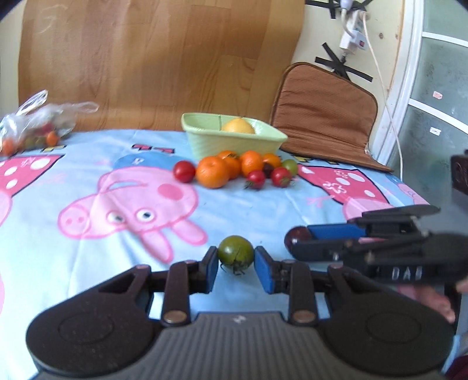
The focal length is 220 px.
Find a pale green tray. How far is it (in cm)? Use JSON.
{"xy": [207, 140], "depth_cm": 30.8}
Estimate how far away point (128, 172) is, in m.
0.268
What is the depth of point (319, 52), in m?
0.465
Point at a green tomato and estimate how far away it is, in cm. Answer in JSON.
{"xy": [234, 250], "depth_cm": 14.8}
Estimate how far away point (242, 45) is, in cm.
41.2
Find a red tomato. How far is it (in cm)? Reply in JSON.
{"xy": [184, 169], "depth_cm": 25.8}
